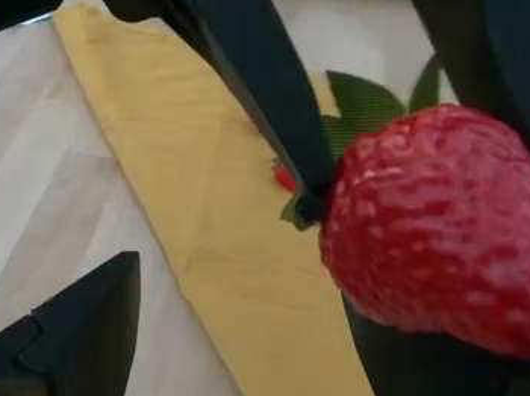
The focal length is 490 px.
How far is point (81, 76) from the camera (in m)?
0.42
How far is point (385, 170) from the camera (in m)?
0.06
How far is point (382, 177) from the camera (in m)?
0.06
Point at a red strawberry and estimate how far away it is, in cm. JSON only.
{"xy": [448, 235], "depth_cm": 5.6}
